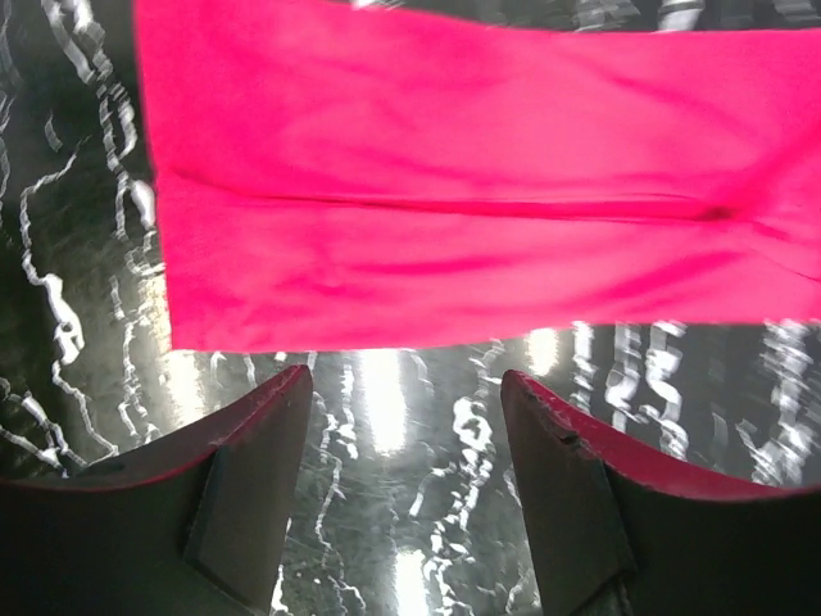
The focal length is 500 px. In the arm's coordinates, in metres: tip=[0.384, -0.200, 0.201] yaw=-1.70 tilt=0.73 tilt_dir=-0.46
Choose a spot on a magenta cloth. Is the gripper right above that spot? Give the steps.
Magenta cloth: at (382, 179)
Going straight down, the gripper lands at: (330, 292)
Error right in the image ≈ 0.033 m
Error up in the image ≈ 0.071 m
Image right, in the arm's axes = (cos(yaw), sin(yaw)) = (cos(-1.70), sin(-1.70)) = (-0.129, -0.992)
Image up, in the arm's axes = (-sin(yaw), cos(yaw)) = (0.992, -0.129)
Move = error right × image right + error up × image up = 0.033 × (-0.129, -0.992) + 0.071 × (0.992, -0.129) = (0.066, -0.042) m
Goal = tip + move = (0.384, -0.200) + (0.066, -0.042) = (0.450, -0.242) m
Distance to move = √(0.066² + (-0.042)²) = 0.078 m
Lined up (within 0.02 m)? 0.078 ≥ 0.02, so no
